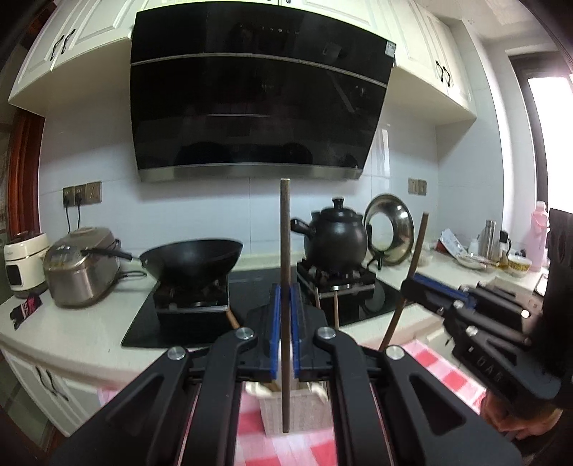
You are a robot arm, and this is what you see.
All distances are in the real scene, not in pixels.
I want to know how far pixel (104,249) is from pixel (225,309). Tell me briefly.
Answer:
The distance from pixel (104,249) to pixel (225,309) is 39.7 centimeters.
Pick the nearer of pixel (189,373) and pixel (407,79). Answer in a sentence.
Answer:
Of the two, pixel (189,373) and pixel (407,79), the one nearest the camera is pixel (189,373).
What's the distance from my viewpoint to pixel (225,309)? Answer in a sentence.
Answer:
From the viewpoint of this photo, pixel (225,309) is 54.9 centimeters away.
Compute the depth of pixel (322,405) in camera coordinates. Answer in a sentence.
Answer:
From where the picture was taken, pixel (322,405) is about 26.0 centimeters away.
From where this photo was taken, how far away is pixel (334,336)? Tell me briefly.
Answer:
The depth of pixel (334,336) is 7.6 centimeters.
